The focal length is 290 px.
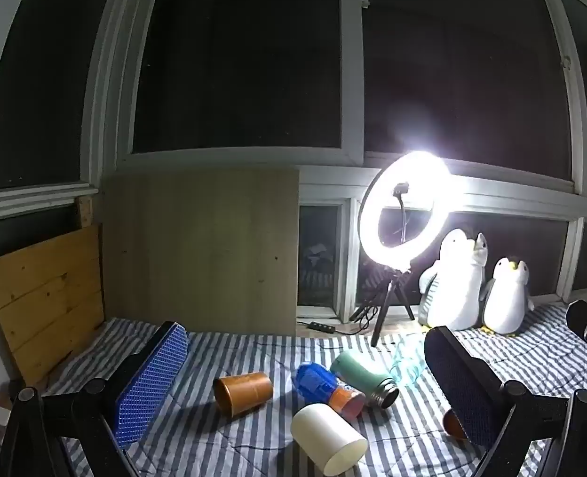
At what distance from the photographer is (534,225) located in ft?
2.511

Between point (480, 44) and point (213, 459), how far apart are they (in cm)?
127.3

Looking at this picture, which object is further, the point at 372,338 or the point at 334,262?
the point at 334,262

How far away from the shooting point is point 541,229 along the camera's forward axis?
2.515 feet

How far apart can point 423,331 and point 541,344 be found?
35.6cm

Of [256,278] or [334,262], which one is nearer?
[256,278]

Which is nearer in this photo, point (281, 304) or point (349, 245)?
point (281, 304)

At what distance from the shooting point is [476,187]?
694mm

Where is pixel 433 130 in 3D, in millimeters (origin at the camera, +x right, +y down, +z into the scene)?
(405, -316, 729)

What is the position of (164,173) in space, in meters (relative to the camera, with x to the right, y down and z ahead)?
(-0.347, -0.174, 0.712)

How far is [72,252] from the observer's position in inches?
23.61

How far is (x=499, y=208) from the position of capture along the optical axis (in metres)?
0.714

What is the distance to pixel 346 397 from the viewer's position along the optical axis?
403mm

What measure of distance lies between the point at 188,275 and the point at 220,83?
0.529m

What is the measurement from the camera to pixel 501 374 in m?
0.464

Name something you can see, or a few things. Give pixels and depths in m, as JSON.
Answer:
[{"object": "brown cup", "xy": [242, 391], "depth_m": 0.422}, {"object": "green flask", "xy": [366, 377], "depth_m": 0.451}, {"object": "white cup", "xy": [329, 438], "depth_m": 0.314}, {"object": "tripod", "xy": [396, 285], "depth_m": 0.724}, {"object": "striped bedspread", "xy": [258, 473], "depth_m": 0.309}]

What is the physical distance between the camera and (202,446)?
34.9 centimetres

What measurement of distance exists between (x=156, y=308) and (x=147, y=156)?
427mm
